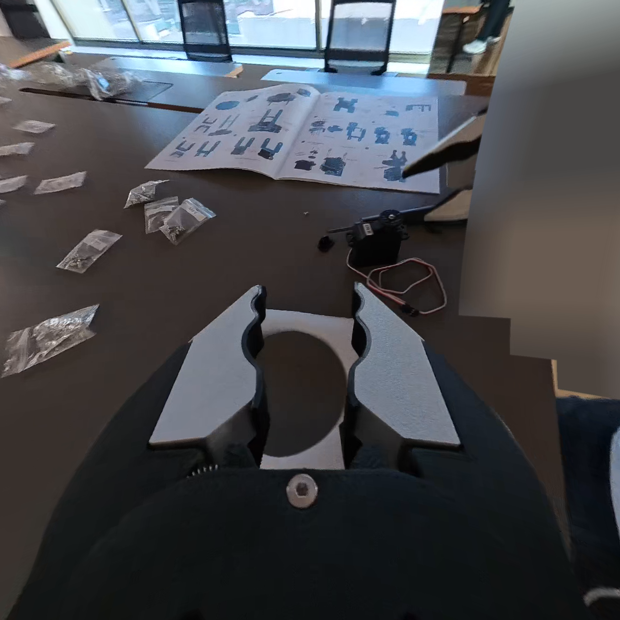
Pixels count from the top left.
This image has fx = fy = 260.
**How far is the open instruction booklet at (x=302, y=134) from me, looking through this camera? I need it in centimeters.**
about 40.6 centimeters

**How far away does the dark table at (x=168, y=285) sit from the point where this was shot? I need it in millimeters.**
about 260 millimeters

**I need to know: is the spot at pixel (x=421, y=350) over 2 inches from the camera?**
yes

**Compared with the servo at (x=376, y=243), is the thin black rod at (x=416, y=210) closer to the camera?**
no

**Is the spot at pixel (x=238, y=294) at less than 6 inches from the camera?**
no

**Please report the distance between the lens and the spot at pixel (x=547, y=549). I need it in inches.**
about 1.8 inches

